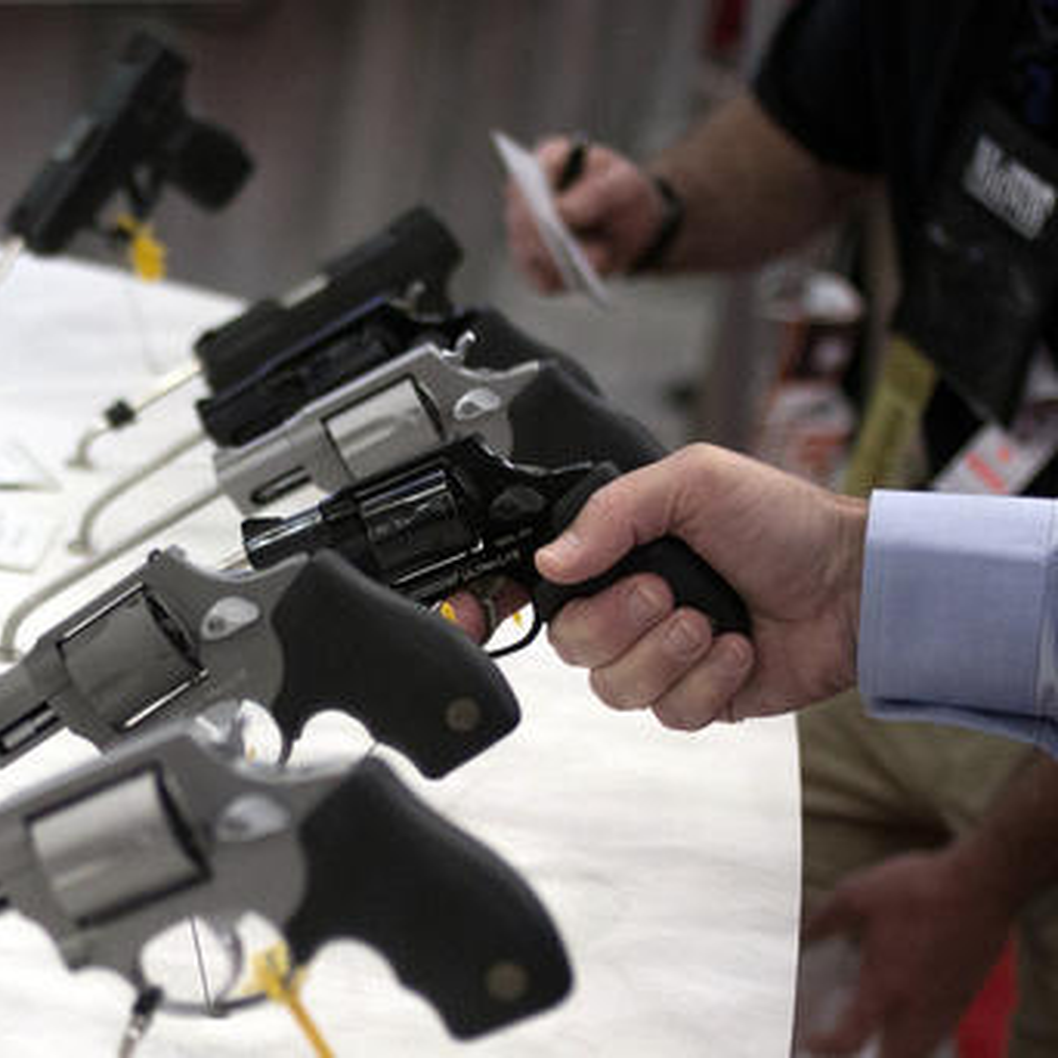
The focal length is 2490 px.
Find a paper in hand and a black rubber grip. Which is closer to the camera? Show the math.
Paper in hand: pixel (552, 221), depth ~ 133.1 cm
Black rubber grip: pixel (425, 904), depth ~ 78.5 cm
Comparison: 78.5 < 133.1
Closer to the camera: black rubber grip
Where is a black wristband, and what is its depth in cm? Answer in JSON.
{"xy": [663, 227], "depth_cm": 149.6}
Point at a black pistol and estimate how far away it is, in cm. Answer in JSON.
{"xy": [128, 153], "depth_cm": 140.1}
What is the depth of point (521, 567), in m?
0.974
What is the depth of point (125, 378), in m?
1.418
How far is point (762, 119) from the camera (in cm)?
150.0
